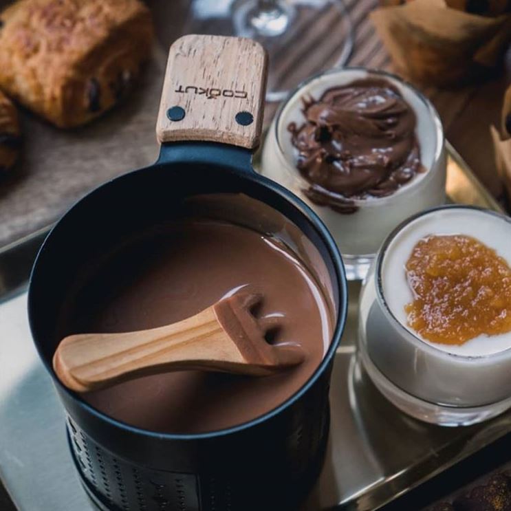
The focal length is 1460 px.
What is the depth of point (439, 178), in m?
0.573
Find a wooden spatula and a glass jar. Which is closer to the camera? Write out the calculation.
Wooden spatula: pixel (179, 349), depth ≈ 46.5 cm
Glass jar: pixel (368, 210), depth ≈ 55.7 cm
Comparison: 46.5 < 55.7
Closer: wooden spatula
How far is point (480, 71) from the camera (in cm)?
66.3
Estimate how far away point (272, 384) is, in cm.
48.0
